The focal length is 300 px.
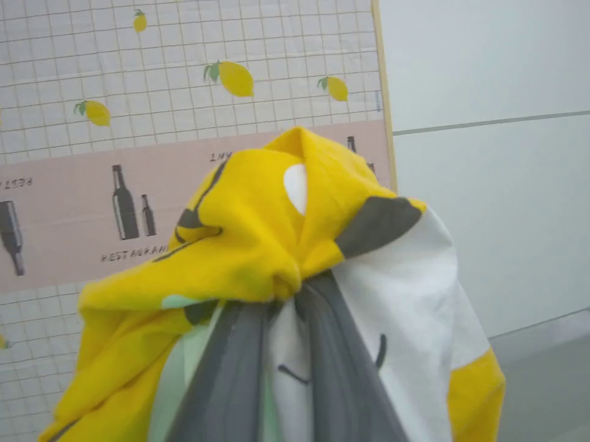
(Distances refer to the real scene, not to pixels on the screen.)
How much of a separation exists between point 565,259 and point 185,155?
141.8 cm

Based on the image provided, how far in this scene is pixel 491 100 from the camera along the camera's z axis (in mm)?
1030

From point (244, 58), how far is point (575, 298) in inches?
59.58

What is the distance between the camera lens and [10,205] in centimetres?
58.8

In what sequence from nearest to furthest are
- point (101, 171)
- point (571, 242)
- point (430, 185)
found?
point (101, 171), point (430, 185), point (571, 242)

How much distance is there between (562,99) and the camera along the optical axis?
108.7 cm

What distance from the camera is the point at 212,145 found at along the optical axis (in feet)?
2.35

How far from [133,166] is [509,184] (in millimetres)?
1217

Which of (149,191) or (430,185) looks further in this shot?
(430,185)

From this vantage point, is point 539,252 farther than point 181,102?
Yes

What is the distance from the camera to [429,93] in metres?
0.98

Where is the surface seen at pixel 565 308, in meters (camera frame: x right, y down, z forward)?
(1.065, 0.346, 1.226)

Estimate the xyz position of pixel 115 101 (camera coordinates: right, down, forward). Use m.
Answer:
(-0.411, -0.276, 0.644)

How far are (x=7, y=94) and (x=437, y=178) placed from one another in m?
1.19

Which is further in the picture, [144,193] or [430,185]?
[430,185]

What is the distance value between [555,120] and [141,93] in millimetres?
1367

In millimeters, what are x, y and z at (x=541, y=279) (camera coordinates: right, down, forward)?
(934, 222, 1181)

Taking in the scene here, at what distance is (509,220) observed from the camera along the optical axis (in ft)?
3.66

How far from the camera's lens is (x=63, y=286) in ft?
2.22

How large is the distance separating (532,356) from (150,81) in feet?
5.30

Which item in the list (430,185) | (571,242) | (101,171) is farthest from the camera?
(571,242)

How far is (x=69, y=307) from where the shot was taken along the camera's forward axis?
2.256 feet

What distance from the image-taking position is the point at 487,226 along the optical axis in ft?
3.62
